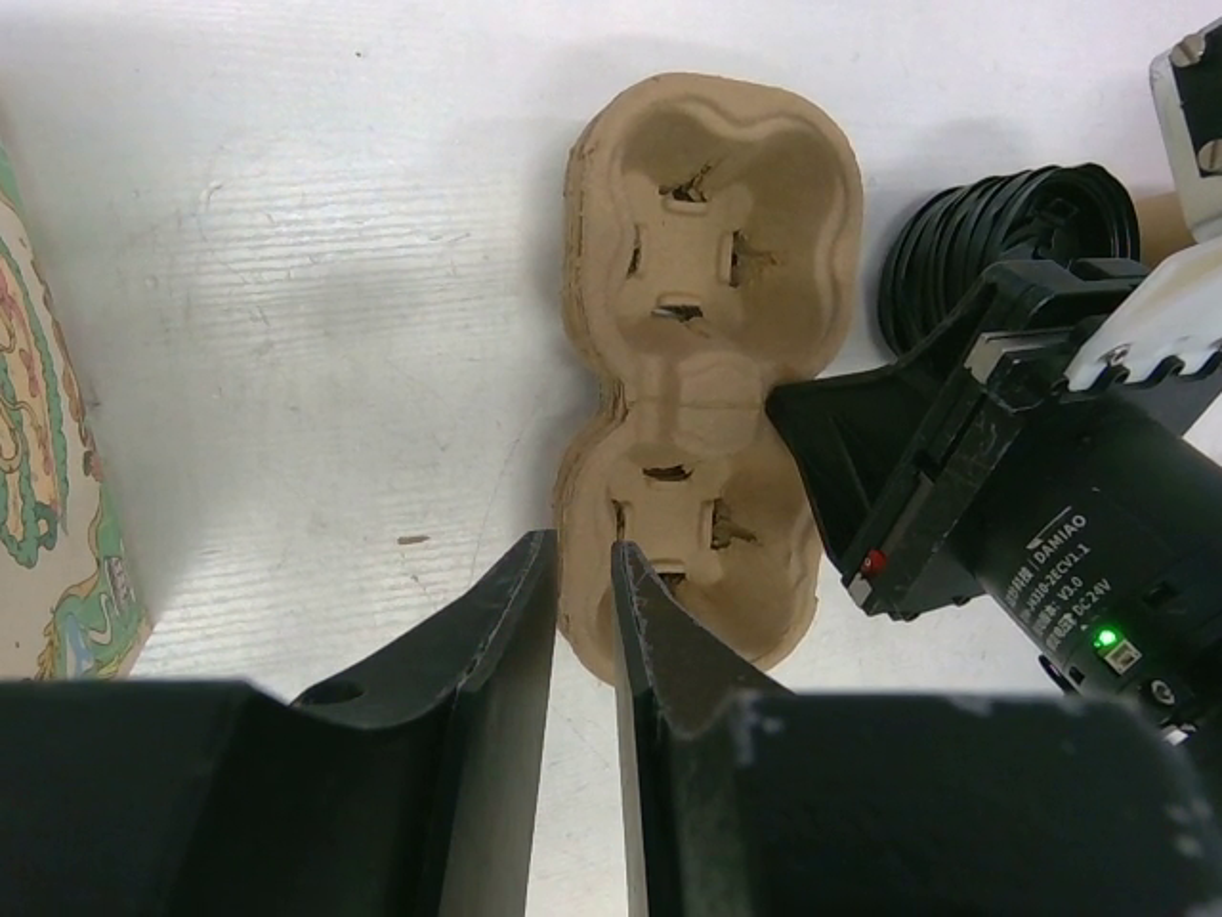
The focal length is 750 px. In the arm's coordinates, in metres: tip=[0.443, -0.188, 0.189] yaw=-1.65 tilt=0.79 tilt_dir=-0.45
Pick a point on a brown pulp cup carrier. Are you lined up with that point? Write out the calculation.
Brown pulp cup carrier: at (711, 186)
Going straight down, the gripper lands at: (459, 442)
Error right in the picture ≈ 0.090 m
Error up in the picture ≈ 0.099 m
Picture right, in the arm's axes = (cos(yaw), sin(yaw)) = (cos(-1.65), sin(-1.65)) = (-0.079, -0.997)
Picture up, in the arm's axes = (-sin(yaw), cos(yaw)) = (0.997, -0.079)
Move = error right × picture right + error up × picture up = 0.090 × (-0.079, -0.997) + 0.099 × (0.997, -0.079) = (0.092, -0.098) m
Target = tip + move = (0.443, -0.188) + (0.092, -0.098) = (0.535, -0.286) m
Length of the move = √(0.092² + (-0.098)²) = 0.134 m
Lined up (within 0.02 m)? 0.134 ≥ 0.02, so no
